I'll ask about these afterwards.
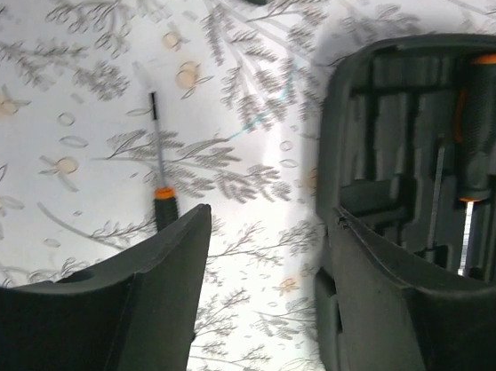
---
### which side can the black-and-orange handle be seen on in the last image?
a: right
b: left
b

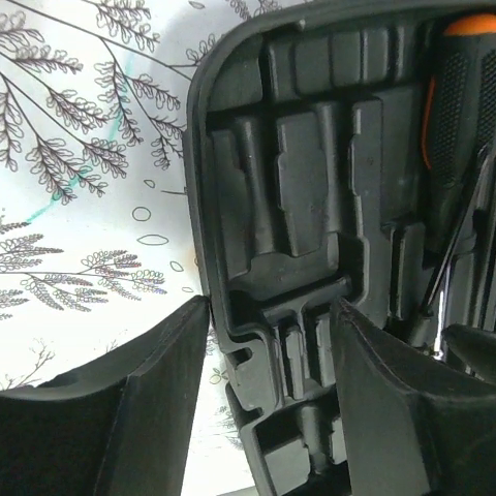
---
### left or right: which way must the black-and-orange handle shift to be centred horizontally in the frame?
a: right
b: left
b

